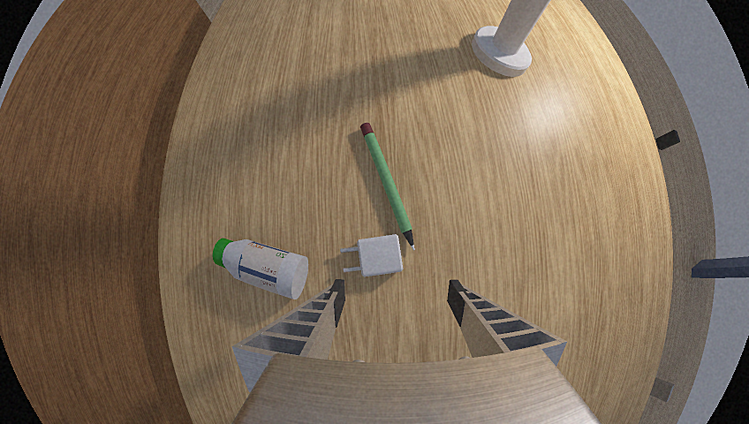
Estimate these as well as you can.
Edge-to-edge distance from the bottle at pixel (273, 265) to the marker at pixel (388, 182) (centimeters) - 9 centimeters
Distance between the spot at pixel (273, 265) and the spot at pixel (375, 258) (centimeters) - 9 centimeters
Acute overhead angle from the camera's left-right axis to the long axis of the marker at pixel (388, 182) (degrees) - 70°
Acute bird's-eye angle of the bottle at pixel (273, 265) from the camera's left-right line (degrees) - 12°
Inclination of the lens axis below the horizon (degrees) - 82°
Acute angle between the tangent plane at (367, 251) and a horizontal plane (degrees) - 0°
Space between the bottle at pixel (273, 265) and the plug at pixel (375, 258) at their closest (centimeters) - 3 centimeters
